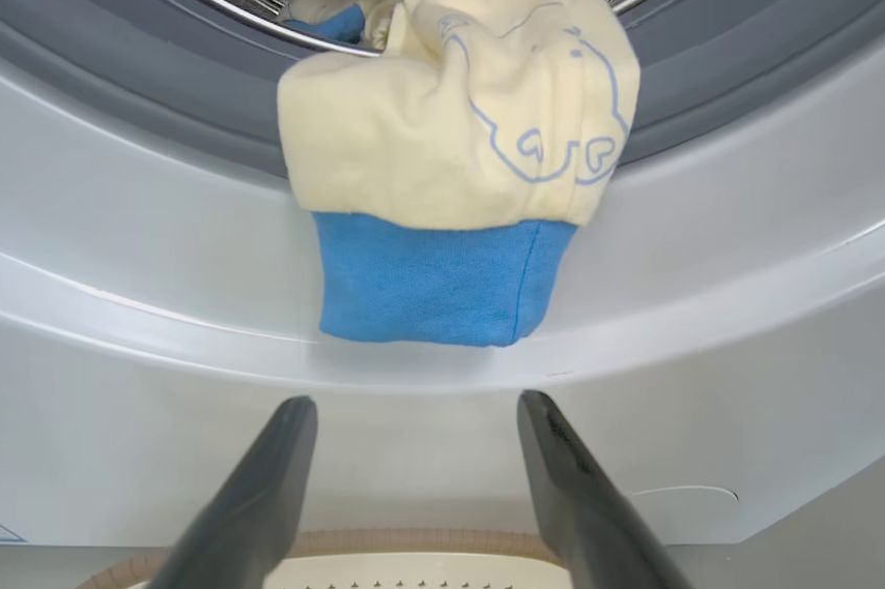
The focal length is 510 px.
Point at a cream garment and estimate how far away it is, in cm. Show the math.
Pixel: (453, 134)
Edge pixels: (283, 152), (621, 152)
Span in pixels = 621 − 283 = 338 px
Real span ≈ 8.9 cm
Depth = focal length × real span / span in pixels = 510 × 8.9 / 338 = 13.4 cm
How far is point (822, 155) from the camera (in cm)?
15.4
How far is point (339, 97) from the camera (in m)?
0.12
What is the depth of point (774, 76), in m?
0.13
